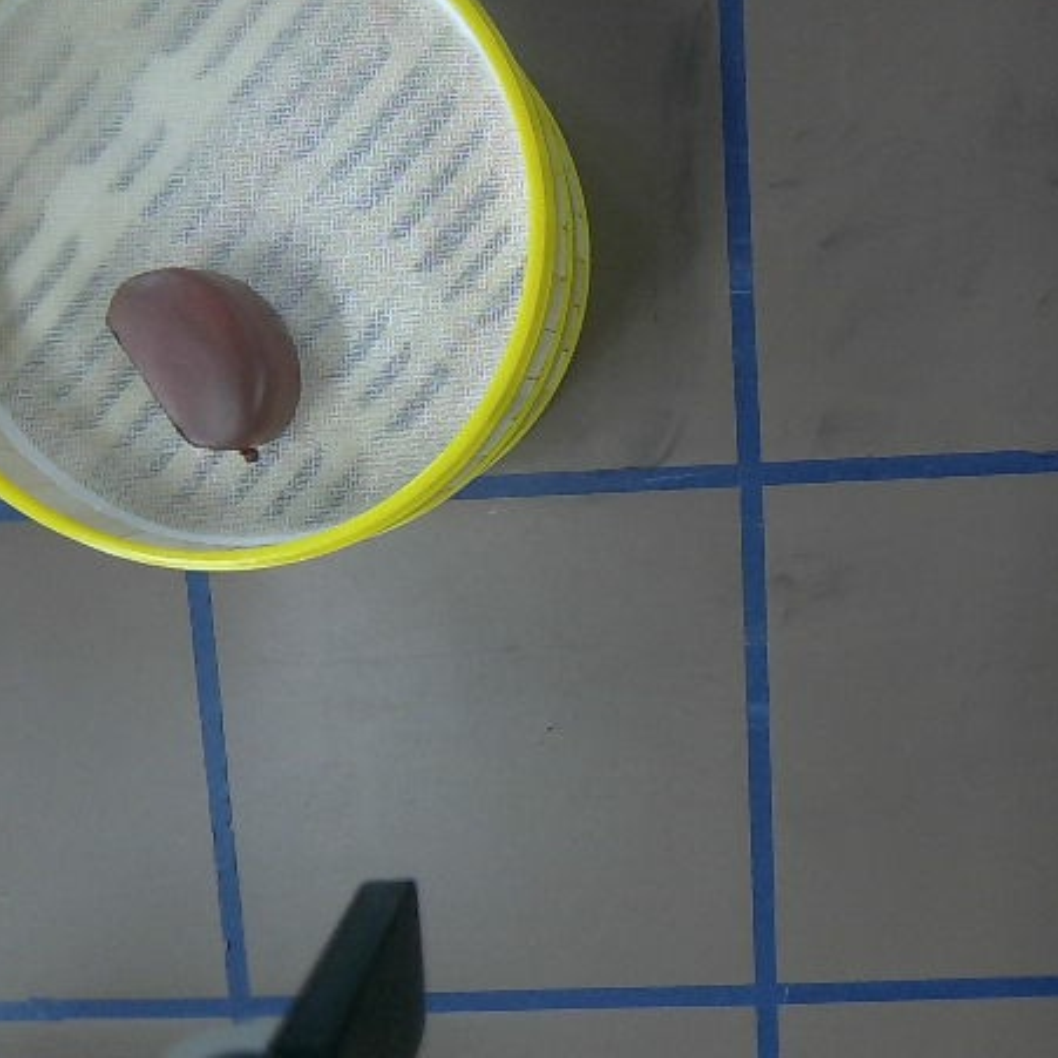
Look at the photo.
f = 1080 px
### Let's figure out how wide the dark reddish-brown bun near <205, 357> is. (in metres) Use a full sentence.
The dark reddish-brown bun near <205, 357> is roughly 0.049 m across.

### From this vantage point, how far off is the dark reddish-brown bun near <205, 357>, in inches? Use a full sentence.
The camera sees the dark reddish-brown bun near <205, 357> at a depth of 13.6 in.

